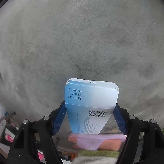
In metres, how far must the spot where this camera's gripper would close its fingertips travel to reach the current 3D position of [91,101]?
0.040

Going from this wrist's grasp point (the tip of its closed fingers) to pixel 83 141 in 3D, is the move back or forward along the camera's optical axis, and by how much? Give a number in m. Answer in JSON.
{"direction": "forward", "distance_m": 0.091}

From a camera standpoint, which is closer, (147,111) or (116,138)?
(147,111)

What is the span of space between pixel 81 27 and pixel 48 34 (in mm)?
54

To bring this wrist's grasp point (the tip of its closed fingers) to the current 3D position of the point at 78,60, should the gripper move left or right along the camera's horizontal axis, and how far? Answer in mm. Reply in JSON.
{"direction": "left", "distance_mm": 20}

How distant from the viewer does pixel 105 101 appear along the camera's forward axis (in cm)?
8.9

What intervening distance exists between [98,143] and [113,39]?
0.303m

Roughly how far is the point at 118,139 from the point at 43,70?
31.7 centimetres

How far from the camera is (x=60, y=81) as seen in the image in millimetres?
132

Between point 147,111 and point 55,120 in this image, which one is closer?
point 55,120

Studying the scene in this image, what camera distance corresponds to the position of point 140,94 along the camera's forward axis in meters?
0.111

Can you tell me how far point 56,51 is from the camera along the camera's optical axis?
10.6 centimetres

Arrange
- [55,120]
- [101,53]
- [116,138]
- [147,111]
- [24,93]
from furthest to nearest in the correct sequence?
[116,138] > [24,93] > [147,111] > [101,53] > [55,120]

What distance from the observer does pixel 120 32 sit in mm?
75

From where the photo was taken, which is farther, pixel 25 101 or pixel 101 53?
pixel 25 101

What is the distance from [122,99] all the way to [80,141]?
0.742 feet

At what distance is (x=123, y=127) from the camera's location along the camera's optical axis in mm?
61

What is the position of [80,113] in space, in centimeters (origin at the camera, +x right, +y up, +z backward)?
(-0.3, -4.4, -10.4)

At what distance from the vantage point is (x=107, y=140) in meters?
0.209

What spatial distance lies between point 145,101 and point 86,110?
12.7 cm

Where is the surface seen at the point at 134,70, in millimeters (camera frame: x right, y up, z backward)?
(77, 18, -95)

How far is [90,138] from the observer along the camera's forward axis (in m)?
0.217

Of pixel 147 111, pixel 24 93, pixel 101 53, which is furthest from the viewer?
pixel 24 93

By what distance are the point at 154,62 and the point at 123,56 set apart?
5.7 cm

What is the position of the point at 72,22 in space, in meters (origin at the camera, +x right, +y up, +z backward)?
(-0.015, 0.080, -0.082)

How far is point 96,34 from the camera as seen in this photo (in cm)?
8.4

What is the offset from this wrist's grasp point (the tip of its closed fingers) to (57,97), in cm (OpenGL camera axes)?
(-6.7, 0.6, -2.5)
